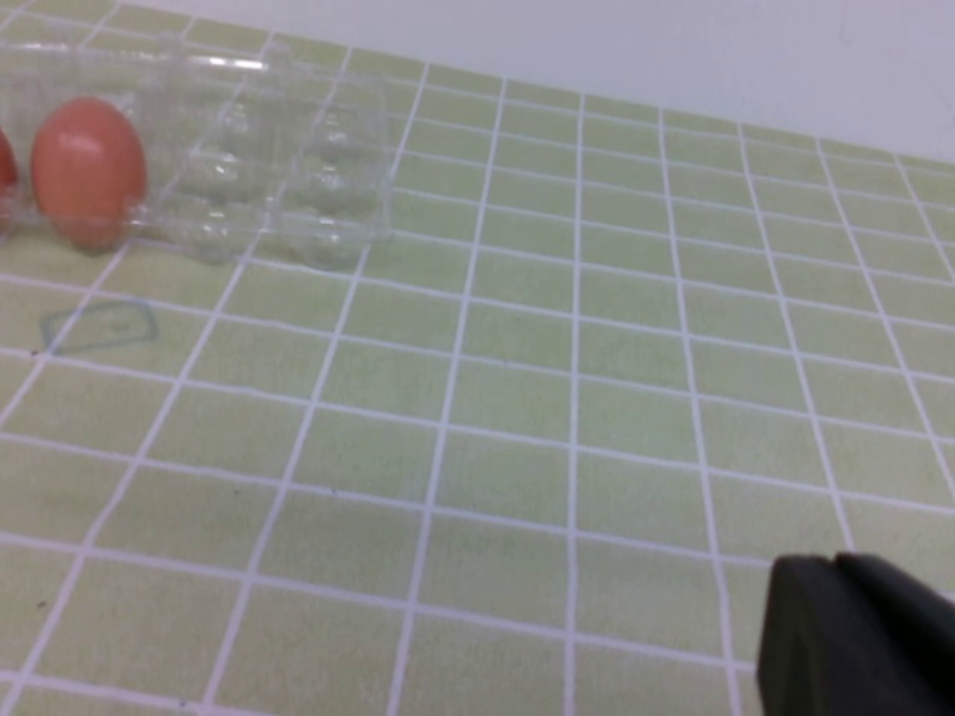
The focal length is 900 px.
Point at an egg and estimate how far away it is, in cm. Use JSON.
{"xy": [87, 157], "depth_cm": 36.1}
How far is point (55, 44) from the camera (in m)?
0.487
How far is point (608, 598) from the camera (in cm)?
28.5
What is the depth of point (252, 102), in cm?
47.7
